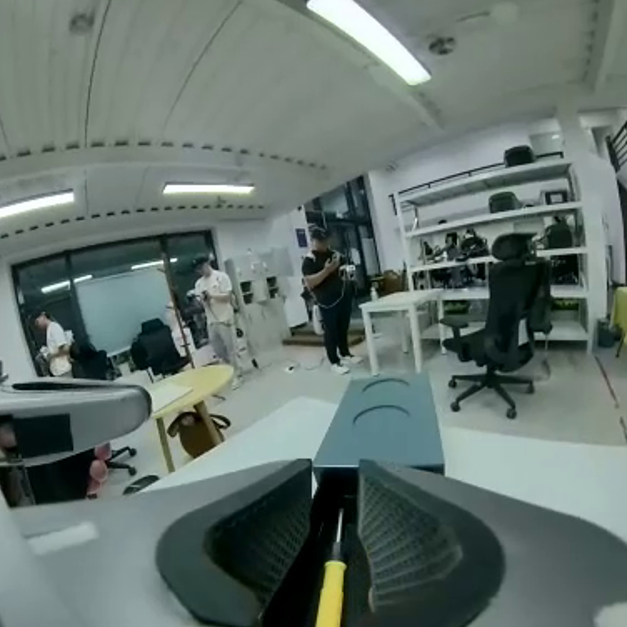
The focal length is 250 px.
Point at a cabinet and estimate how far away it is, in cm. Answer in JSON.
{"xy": [382, 416], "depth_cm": 34.3}
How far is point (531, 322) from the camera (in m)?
1.55
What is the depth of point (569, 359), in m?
1.87
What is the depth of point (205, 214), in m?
4.06
